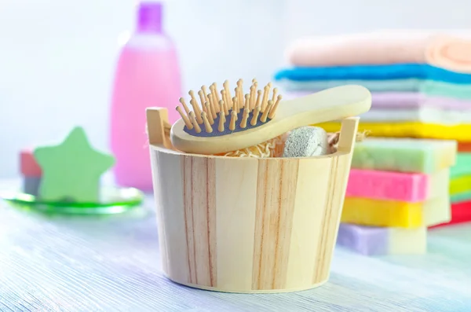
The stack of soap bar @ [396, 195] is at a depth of one hundred two centimetres.
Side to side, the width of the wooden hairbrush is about five centimetres.
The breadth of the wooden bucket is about fourteen centimetres.
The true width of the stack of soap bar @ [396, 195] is ten centimetres.
